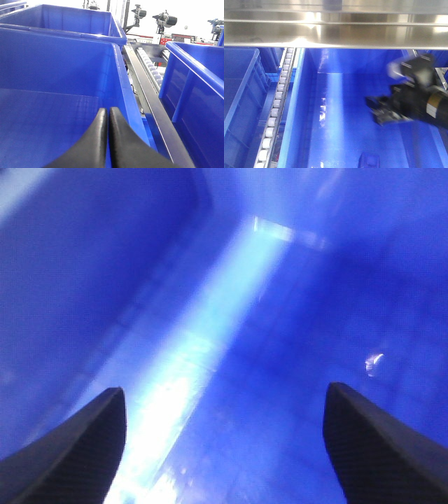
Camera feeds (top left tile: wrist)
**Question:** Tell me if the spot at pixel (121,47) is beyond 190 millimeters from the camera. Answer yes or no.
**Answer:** yes

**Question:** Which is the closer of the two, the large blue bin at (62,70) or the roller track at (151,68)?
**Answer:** large blue bin

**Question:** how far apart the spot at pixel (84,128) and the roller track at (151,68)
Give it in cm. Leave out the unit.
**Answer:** 46.6

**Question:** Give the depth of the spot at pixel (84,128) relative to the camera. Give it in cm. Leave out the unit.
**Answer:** 36.9

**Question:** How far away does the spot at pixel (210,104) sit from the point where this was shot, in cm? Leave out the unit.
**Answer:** 30.1

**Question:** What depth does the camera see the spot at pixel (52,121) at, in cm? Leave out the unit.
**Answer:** 37.7

